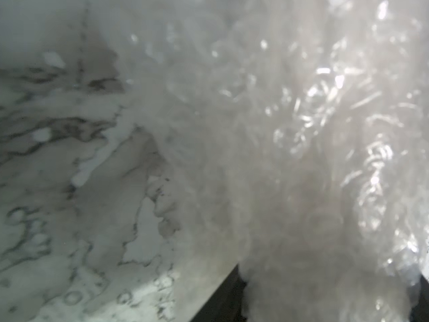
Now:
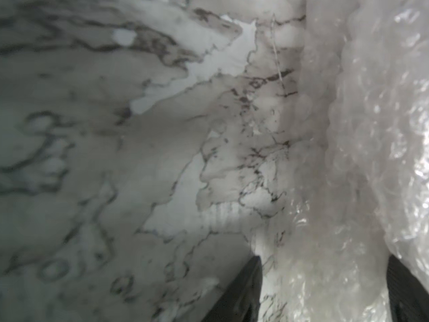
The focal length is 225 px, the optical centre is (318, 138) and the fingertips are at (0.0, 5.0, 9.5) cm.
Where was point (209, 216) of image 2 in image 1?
[176, 240]
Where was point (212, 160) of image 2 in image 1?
[161, 198]
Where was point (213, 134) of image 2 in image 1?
[153, 178]
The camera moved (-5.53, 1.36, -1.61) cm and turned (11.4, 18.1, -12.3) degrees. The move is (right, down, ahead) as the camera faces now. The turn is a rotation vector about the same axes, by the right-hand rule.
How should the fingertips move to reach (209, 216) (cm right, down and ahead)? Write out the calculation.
In image 1: (176, 240)
Lens distortion: small
Corrected for the turn = (176, 240) rotated by (-11.4, -18.1, 12.3) degrees = (-26, 292)
Parallax in x = -26 - 209 = -235 px
Pixels from centre = -26 - 318 = -344 px
Depth = (focal length * move right - pixels from centre * move ahead) / parallax = (225 * (-5.53) - (-344) * (-1.61)) / (-235) = (-1244.25 - 553.84) / (-235) = -1798.09 / (-235) = 7.7 cm
Right of the camera = (x - centre x) * depth / focal length = (209 - 318) * 7.7 / 225 = -3.7 cm
Down from the camera = (y - centre y) * depth / focal length = (216 - 138) * 7.7 / 225 = 2.7 cm
Offset = (right, down, depth) - fingertips = (-3.7, 2.7, 7.7) - (0.0, 5.0, 9.5) = (-3.7, -2.3, -1.8) cm
Between the fingers? no
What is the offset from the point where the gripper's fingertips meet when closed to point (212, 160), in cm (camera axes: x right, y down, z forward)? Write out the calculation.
In image 1: (161, 198)
Lens distortion: small
Corrected for the turn = (161, 198) rotated by (-11.4, -18.1, 12.3) degrees = (-24, 221)
Parallax in x = -24 - 212 = -236 px
Pixels from centre = -24 - 318 = -342 px
Depth = (focal length * move right - pixels from centre * move ahead) / parallax = (225 * (-5.53) - (-342) * (-1.61)) / (-236) = (-1244.25 - 550.62) / (-236) = -1794.87 / (-236) = 7.6 cm
Right of the camera = (x - centre x) * depth / focal length = (212 - 318) * 7.6 / 225 = -3.6 cm
Down from the camera = (y - centre y) * depth / focal length = (160 - 138) * 7.6 / 225 = 0.7 cm
Offset = (right, down, depth) - fingertips = (-3.6, 0.7, 7.6) - (0.0, 5.0, 9.5) = (-3.6, -4.3, -1.9) cm
Between the fingers? no
